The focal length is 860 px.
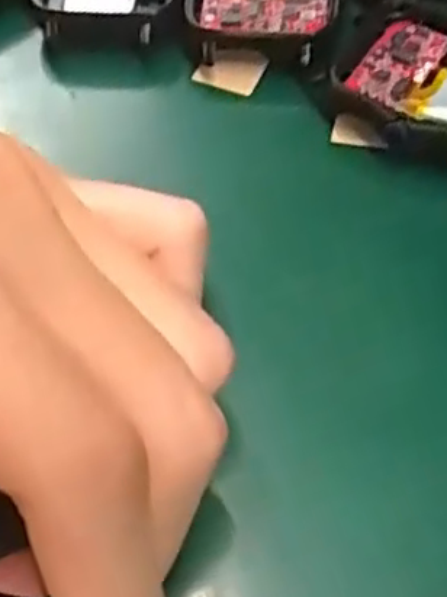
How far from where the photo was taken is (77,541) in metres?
0.108

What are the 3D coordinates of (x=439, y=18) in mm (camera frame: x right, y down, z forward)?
(50, -65, 213)

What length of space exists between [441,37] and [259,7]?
1.71 inches

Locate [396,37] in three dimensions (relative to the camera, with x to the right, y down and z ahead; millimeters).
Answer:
(40, -60, 211)

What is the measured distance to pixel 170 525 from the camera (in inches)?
5.02

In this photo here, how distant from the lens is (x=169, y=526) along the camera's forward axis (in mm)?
127

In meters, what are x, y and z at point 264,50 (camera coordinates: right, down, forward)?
(0.009, -0.058, 0.212)

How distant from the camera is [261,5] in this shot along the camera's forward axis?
8.54 inches

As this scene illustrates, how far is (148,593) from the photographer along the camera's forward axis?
4.41 inches

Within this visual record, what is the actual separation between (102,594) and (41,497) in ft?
0.054

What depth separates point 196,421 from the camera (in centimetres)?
12.7

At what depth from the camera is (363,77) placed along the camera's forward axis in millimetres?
202

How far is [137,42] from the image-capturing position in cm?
21.6

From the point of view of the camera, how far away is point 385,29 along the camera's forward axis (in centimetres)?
21.3
